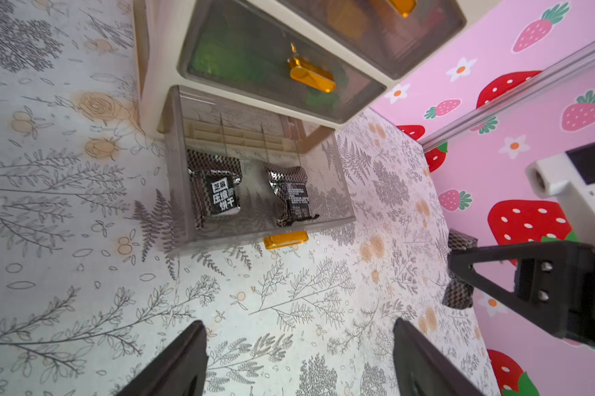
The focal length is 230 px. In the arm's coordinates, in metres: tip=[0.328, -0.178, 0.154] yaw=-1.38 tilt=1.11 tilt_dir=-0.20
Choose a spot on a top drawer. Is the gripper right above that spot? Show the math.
Top drawer: pixel (375, 11)
Spot straight below the gripper: (200, 331)
Gap right in the picture: about 0.024 m
Gap up in the picture: about 0.181 m
Picture right, in the arm's axes = (cos(yaw), sin(yaw)) = (cos(-1.38), sin(-1.38)) = (0.190, -0.982)
Picture up, in the arm's axes = (-sin(yaw), cos(yaw)) = (0.982, 0.190)
Move = gap right * picture right + gap up * picture up = 0.024 * (0.190, -0.982) + 0.181 * (0.982, 0.190) = (0.182, 0.011) m
New position = tip + move = (0.328, -0.178) + (0.182, 0.011) = (0.510, -0.167) m
Distance to move = sqrt(0.182^2 + 0.011^2) = 0.182 m
Lined up (within 0.02 m)? 0.182 >= 0.02, so no
